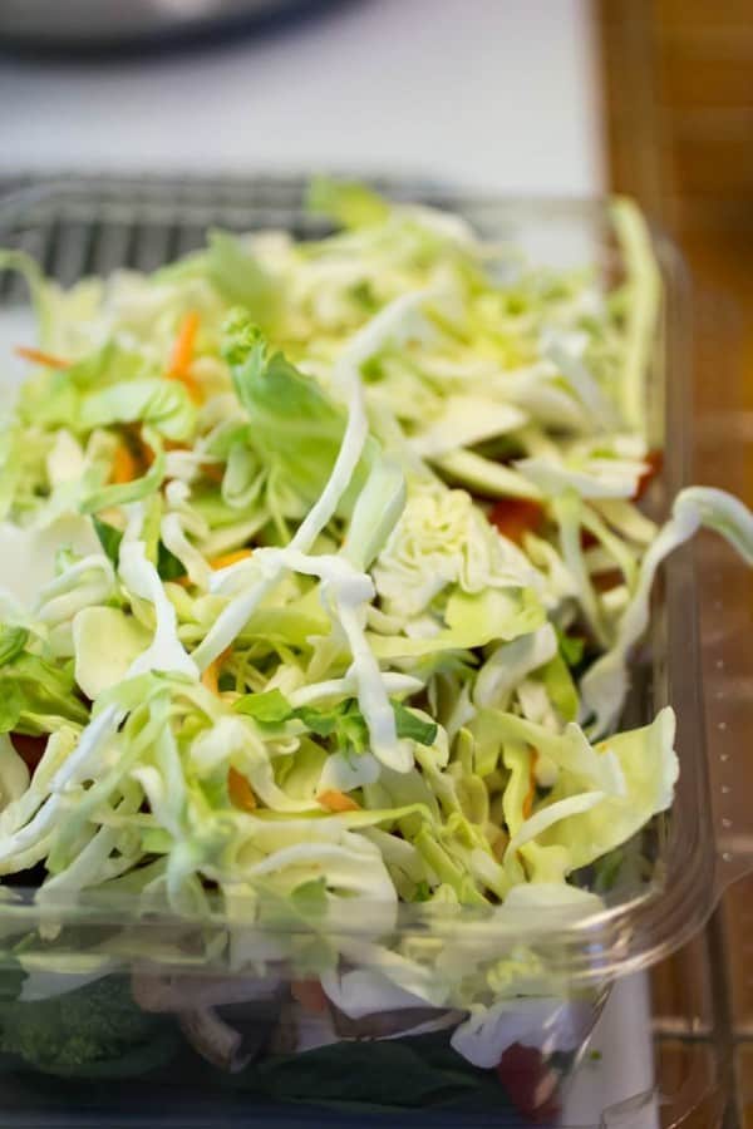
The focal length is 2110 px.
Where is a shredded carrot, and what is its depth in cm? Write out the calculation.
Location: (185, 355)
Edges: (186, 314), (191, 398)
Size in pixels = sqrt((191 - 186)**2 + (398 - 314)**2) = 84 px
Actual size ~ 2.2 cm
Depth = focal length * actual size / size in pixels = 2110 * 2.2 / 84 = 55.3 cm
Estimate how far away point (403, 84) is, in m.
0.786
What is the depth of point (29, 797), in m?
0.461
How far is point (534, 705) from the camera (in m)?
0.498
